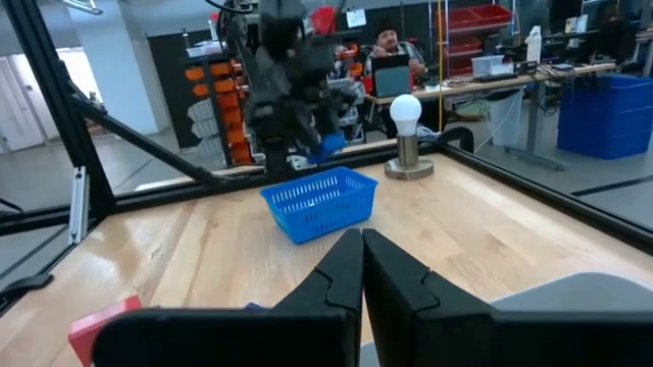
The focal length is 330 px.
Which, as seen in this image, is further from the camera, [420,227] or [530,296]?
[420,227]

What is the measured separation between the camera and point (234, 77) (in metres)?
2.379

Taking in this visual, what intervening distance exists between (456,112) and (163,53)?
3.094m

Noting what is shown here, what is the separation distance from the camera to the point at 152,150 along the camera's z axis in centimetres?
66.7

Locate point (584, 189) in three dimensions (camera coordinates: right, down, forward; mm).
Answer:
(1632, 26, 2095)

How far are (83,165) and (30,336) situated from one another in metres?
0.364

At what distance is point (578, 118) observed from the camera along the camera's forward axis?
2.603 m

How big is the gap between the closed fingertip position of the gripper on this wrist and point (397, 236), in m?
0.353

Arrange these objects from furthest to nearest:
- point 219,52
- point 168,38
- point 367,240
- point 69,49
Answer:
point 69,49 → point 168,38 → point 219,52 → point 367,240

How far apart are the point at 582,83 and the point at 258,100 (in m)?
2.966

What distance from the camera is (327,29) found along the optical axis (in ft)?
6.863

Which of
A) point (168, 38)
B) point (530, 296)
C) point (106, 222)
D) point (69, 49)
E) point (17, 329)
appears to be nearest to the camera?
point (530, 296)

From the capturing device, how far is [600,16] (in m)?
3.401

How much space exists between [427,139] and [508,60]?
228.7 centimetres

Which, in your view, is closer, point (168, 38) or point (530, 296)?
point (530, 296)

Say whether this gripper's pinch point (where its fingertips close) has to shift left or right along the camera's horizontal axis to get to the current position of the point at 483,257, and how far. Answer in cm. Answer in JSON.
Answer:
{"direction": "right", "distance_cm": 16.9}

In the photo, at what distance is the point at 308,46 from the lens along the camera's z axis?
0.445 m

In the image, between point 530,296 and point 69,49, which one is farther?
point 69,49

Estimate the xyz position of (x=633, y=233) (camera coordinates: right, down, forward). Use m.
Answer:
(0.337, 0.054, 0.364)

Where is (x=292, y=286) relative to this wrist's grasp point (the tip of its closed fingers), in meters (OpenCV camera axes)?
(-0.051, 0.098, 0.269)

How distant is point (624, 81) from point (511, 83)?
2.880ft

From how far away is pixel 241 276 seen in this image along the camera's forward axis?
16.16 inches

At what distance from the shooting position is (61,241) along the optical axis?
0.622 metres

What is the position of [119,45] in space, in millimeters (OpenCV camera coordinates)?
(-2645, -1776, 4175)

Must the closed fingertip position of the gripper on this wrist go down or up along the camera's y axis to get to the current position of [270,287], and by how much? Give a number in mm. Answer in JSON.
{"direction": "down", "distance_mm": 100}

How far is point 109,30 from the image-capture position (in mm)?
4125

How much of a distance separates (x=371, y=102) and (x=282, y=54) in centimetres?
176.2
